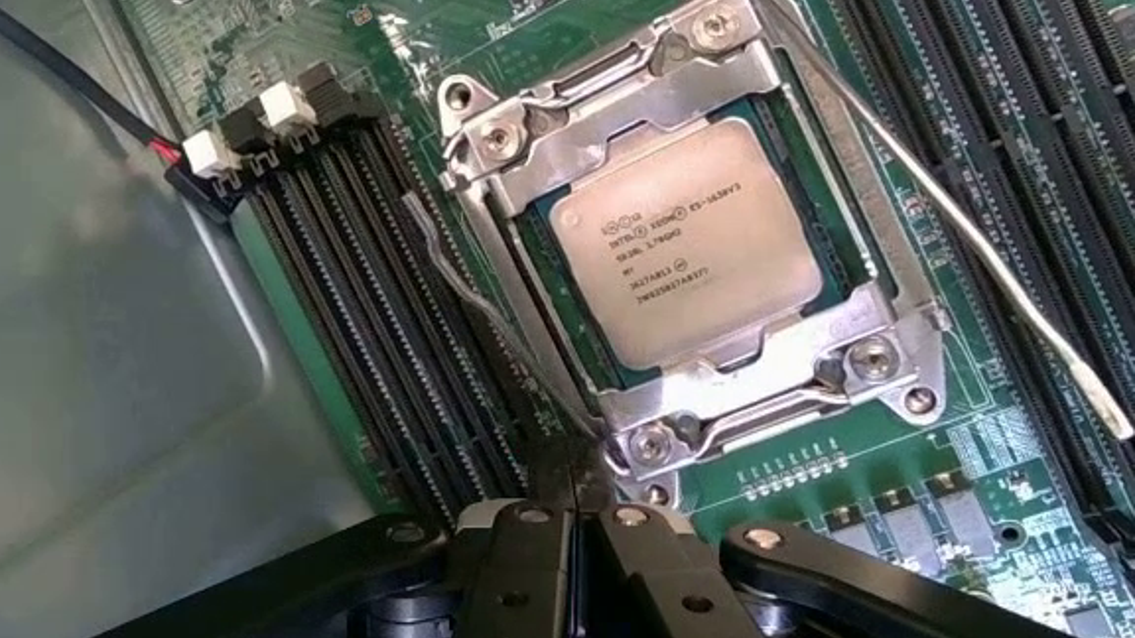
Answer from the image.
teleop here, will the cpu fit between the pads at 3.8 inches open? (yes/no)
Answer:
Yes.
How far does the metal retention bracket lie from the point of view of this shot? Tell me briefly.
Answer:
I'd say 6.1 inches.
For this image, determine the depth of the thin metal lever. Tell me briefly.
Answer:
The depth is 6.5 inches.
